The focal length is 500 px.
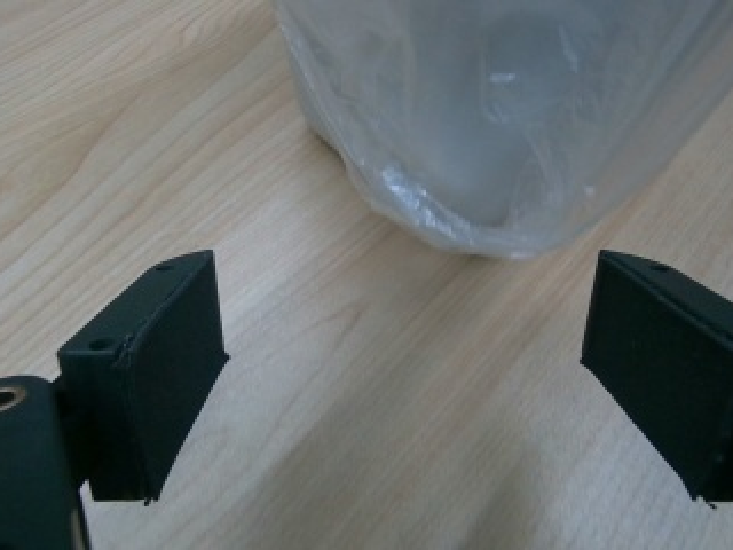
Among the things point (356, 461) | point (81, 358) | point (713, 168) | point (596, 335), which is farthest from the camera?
point (713, 168)

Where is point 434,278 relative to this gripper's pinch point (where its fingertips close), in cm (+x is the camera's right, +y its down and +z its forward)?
(1.0, -0.1, 3.5)

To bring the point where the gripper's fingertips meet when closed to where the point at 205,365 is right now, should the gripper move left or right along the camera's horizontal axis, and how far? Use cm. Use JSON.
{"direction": "left", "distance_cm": 4.0}

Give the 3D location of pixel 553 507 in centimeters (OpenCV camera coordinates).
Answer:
(4.2, 5.2, 11.2)

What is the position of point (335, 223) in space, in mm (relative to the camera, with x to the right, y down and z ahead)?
(-10, -16, 159)

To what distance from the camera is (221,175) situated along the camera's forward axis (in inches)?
6.80

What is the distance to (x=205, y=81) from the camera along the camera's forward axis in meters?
0.203

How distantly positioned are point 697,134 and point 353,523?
17.3cm

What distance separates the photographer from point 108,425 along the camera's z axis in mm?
70

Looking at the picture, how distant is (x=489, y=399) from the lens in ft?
0.412

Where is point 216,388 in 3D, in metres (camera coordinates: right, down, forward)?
(-0.039, 0.030, 0.130)

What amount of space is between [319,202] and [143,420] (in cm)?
10.4

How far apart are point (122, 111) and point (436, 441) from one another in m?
0.171

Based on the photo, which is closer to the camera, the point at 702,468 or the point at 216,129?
the point at 702,468

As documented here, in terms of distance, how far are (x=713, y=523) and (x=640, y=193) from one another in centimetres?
9.8

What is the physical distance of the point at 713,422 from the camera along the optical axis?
0.230 ft

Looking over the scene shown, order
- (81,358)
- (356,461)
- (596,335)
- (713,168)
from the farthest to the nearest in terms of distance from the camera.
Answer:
(713,168)
(356,461)
(596,335)
(81,358)

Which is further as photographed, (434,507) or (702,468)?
(434,507)

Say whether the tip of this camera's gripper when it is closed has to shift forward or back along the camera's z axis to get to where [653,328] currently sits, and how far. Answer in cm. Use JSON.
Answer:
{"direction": "back", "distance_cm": 3.0}

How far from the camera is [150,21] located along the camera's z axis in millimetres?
231

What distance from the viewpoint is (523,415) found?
0.123 meters

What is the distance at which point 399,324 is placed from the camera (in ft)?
0.454

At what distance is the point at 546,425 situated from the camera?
0.399 feet

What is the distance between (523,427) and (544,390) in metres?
0.011

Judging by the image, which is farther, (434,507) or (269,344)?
(269,344)

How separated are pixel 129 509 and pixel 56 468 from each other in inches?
2.88

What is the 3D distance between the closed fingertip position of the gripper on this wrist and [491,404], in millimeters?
40
